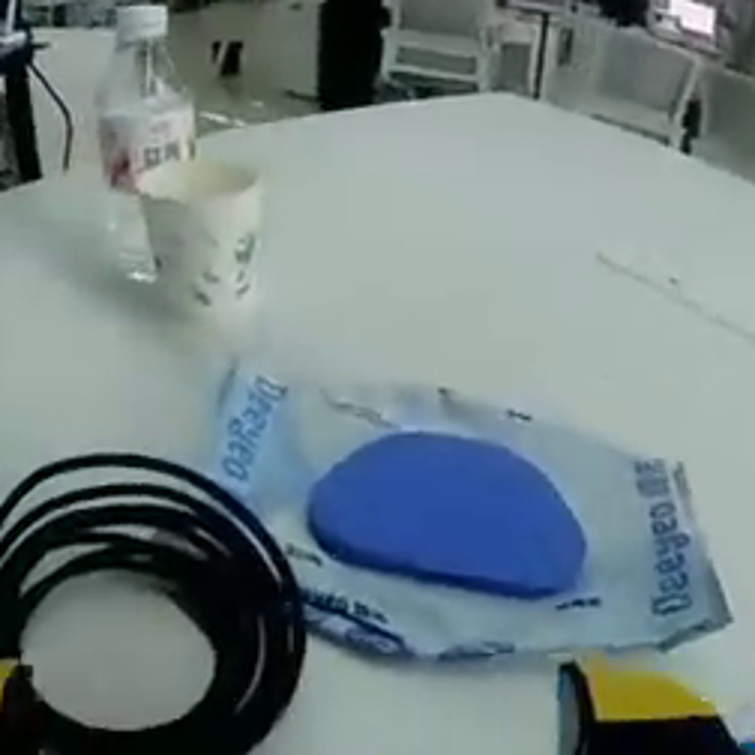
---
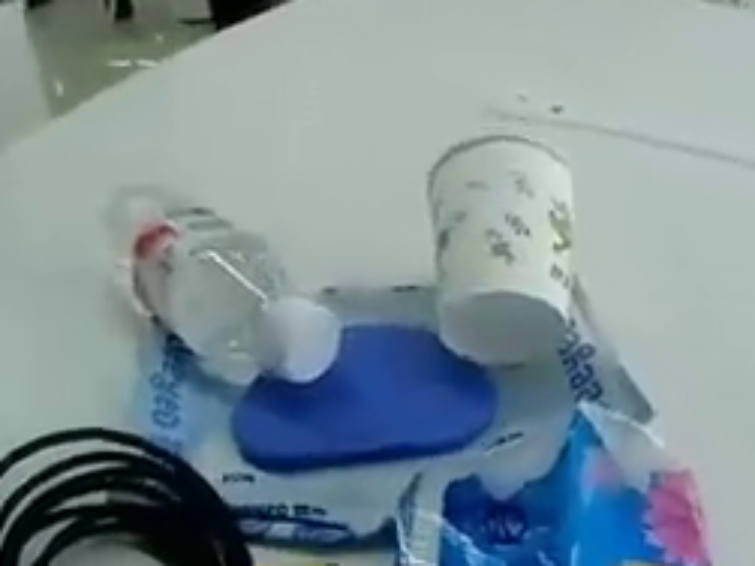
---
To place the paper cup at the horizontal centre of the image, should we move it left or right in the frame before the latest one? right
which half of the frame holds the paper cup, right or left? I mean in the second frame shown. right
